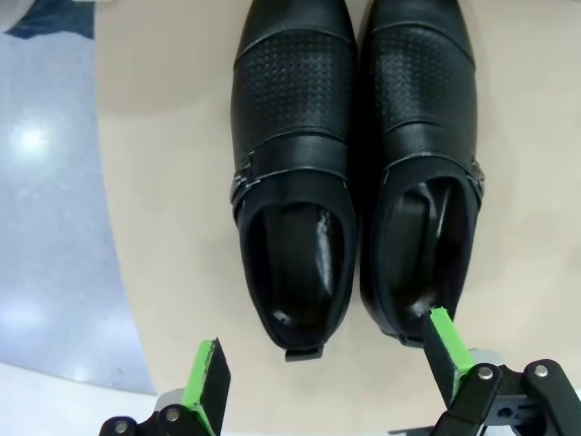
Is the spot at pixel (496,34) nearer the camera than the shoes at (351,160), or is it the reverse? The shoes at (351,160) is the nearer one.
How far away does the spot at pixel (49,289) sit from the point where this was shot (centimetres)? The depth is 146.0 centimetres.
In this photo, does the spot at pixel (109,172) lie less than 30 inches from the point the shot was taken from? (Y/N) Y
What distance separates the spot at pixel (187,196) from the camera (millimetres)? I'd say 300 millimetres.
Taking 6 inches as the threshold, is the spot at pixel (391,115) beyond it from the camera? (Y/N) Y
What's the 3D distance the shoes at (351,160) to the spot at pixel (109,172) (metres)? It's about 0.216 metres.
